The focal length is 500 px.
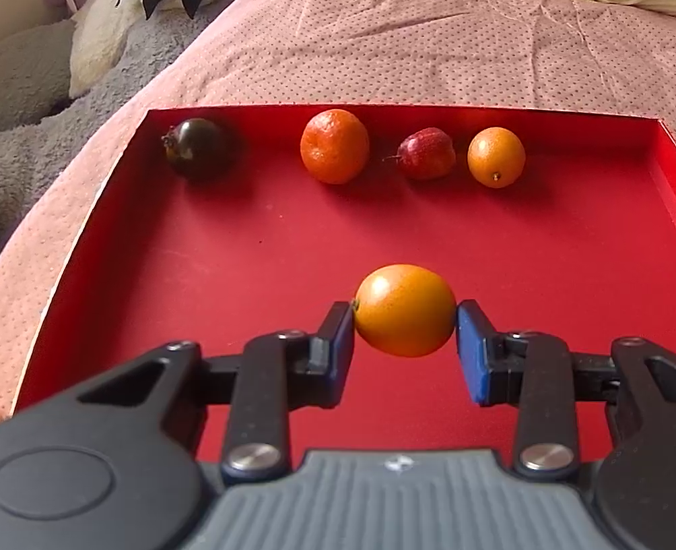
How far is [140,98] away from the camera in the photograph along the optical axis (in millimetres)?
371

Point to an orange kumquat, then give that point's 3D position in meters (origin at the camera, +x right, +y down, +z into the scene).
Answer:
[406,309], at (0.020, 0.010, 0.144)

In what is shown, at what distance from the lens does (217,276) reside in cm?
25.4

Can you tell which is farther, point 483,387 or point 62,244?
point 62,244

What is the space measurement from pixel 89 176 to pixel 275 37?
189mm

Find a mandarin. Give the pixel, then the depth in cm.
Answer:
(334,145), 26.3 cm

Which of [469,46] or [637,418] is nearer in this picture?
[637,418]

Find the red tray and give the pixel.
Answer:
(563, 262)

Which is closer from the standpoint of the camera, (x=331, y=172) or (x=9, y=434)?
(x=9, y=434)

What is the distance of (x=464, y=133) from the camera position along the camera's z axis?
11.26 inches

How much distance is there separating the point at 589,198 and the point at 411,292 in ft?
0.60

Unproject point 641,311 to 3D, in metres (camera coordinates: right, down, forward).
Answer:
(0.154, 0.024, 0.223)

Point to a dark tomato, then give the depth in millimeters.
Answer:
[203, 149], 273 millimeters

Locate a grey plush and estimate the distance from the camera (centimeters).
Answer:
(25, 135), 67.9 centimeters

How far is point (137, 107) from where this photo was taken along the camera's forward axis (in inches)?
14.40

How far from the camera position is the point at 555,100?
1.055ft

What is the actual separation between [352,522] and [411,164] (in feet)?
0.78

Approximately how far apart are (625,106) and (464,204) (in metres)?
0.17

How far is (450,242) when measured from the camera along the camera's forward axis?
258mm

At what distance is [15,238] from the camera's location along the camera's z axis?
29.6cm

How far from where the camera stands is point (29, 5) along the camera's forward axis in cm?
93.6

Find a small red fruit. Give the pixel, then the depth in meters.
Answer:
[426, 154], 0.267 meters

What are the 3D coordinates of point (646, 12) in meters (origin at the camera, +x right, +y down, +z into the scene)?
(0.310, -0.258, 0.383)
